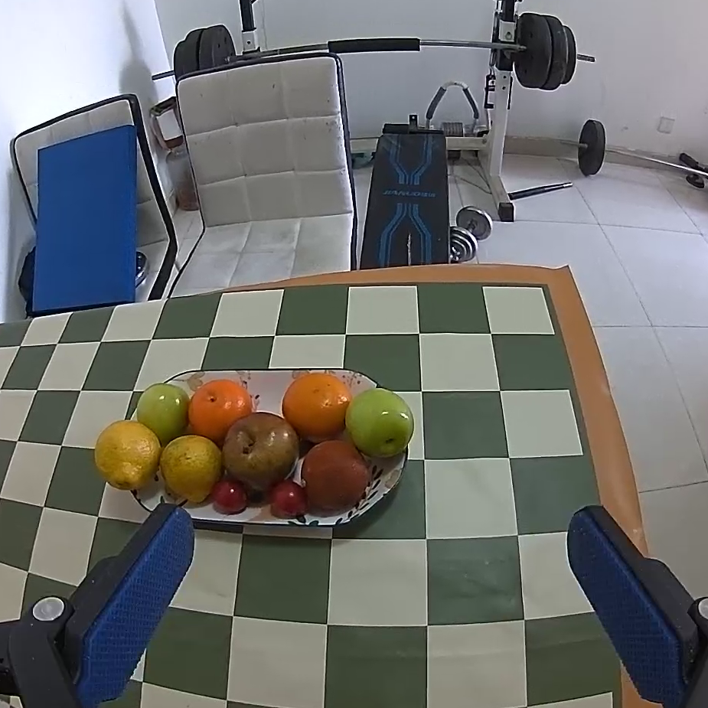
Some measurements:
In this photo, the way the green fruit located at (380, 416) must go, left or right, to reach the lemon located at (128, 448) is left.
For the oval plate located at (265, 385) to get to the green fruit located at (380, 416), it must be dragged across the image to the right.
